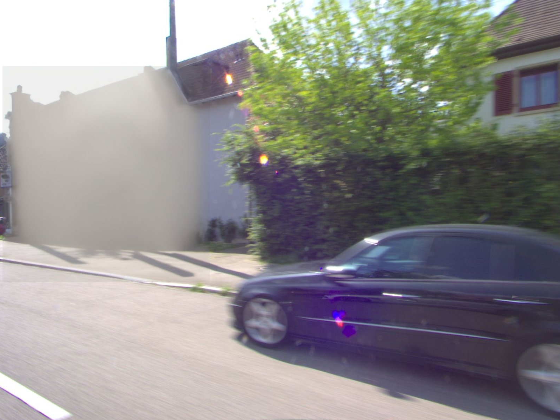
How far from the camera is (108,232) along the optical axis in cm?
1702

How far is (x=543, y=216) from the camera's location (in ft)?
23.3

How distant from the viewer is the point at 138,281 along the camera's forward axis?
848 centimetres

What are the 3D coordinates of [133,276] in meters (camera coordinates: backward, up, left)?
(-9.17, -1.68, 3.82)

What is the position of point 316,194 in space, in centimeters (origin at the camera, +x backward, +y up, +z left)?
(-989, 44, -106)

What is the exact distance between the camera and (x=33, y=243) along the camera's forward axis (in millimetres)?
19024

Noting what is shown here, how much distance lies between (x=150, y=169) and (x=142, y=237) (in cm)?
517

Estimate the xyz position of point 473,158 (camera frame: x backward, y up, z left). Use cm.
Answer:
(-815, 120, -469)

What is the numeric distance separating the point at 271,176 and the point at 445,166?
5212mm

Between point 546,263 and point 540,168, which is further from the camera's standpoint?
point 540,168

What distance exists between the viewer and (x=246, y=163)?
1156cm

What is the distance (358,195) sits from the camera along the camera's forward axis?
946cm

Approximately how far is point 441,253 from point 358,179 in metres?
6.45

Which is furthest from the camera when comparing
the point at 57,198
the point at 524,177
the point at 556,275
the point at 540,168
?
the point at 57,198

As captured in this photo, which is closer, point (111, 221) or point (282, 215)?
point (282, 215)

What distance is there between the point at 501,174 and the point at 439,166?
1363 millimetres

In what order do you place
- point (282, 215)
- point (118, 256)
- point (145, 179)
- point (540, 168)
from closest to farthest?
1. point (540, 168)
2. point (282, 215)
3. point (118, 256)
4. point (145, 179)

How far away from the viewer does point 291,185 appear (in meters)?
11.1

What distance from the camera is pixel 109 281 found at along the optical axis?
847 cm

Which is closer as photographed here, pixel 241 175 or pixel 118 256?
pixel 241 175

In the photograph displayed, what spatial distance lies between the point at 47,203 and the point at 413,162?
27640 mm

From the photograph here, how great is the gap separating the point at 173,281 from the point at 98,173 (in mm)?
17826

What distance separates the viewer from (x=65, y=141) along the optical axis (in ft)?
82.5
